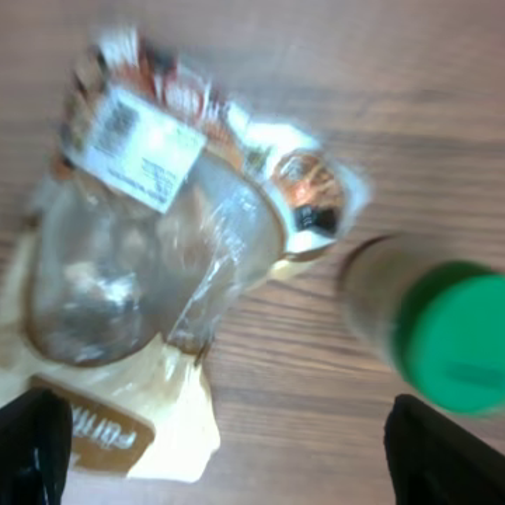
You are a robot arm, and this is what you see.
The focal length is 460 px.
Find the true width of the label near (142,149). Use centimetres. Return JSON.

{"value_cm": 4.9}

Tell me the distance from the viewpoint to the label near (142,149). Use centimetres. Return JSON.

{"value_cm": 20.5}

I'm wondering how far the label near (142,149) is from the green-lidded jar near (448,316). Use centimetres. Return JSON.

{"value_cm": 15.1}

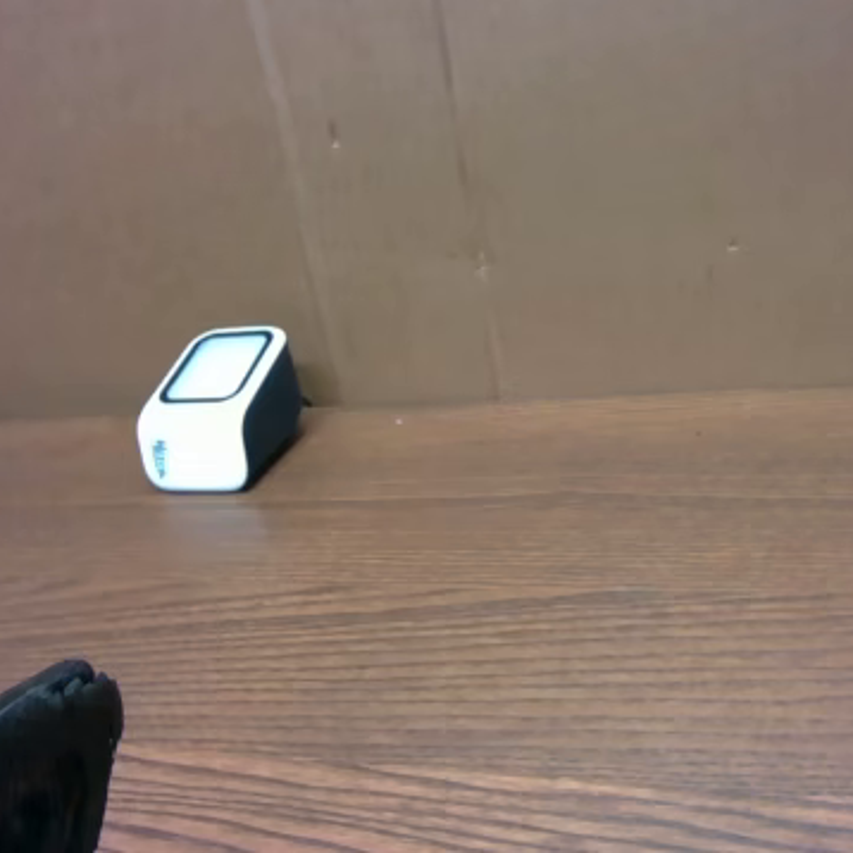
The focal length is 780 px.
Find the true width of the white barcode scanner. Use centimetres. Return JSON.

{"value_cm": 11.5}

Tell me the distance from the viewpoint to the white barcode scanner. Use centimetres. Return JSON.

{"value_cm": 55.5}

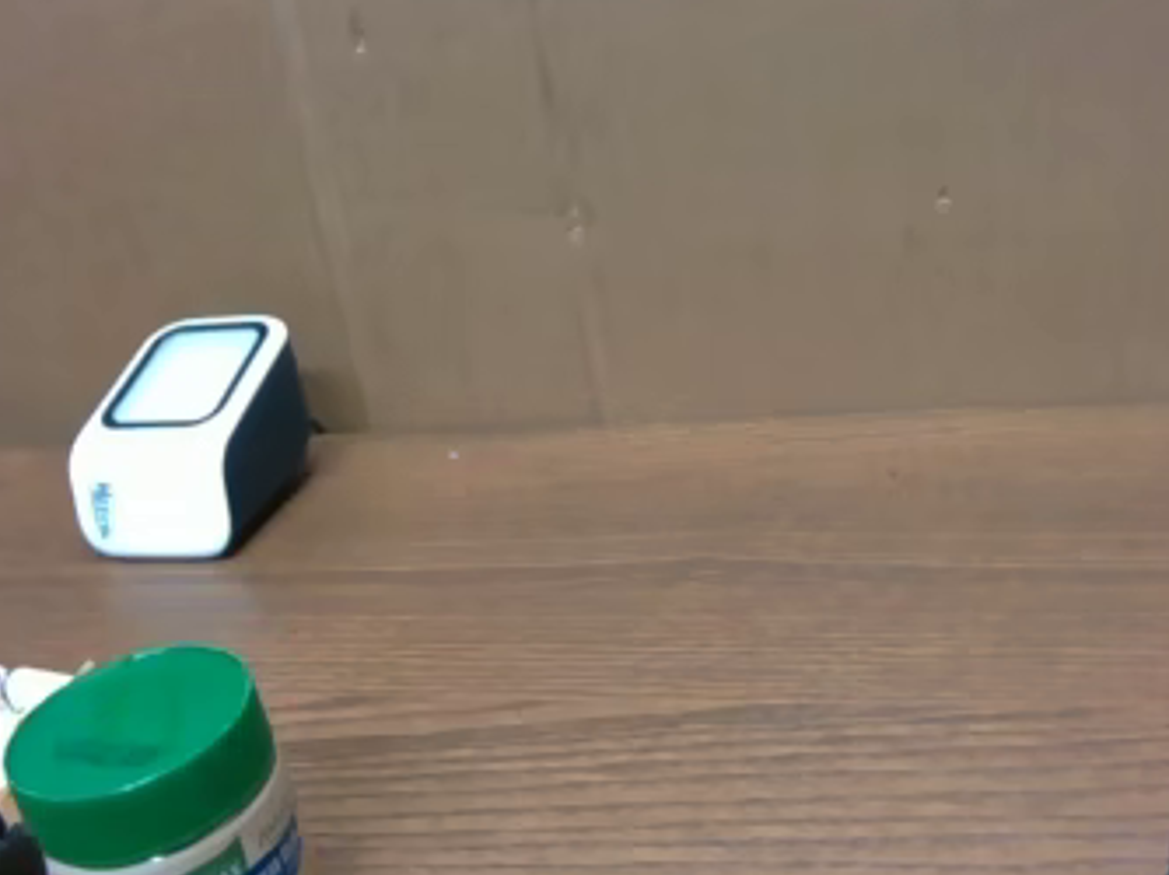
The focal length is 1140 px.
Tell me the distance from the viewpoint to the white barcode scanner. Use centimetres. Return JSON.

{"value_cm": 55.5}

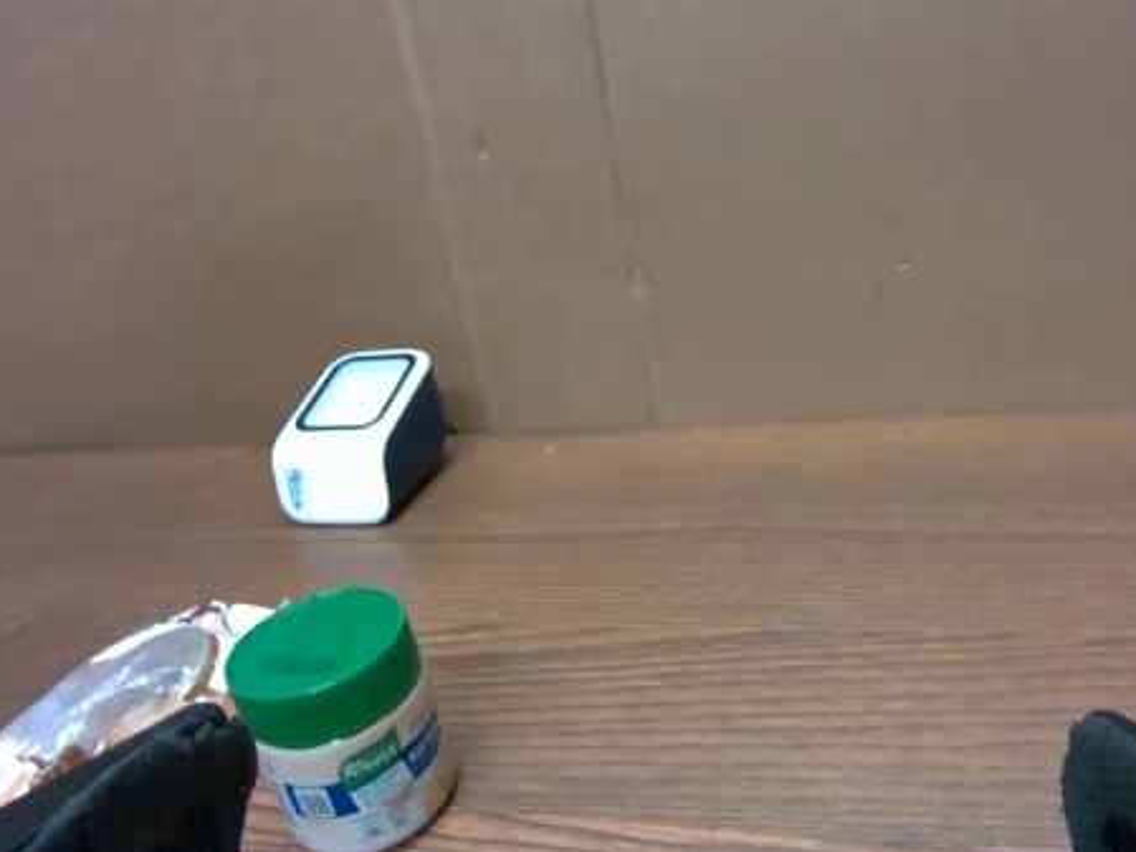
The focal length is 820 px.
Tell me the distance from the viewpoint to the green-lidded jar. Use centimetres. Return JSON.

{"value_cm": 28.3}

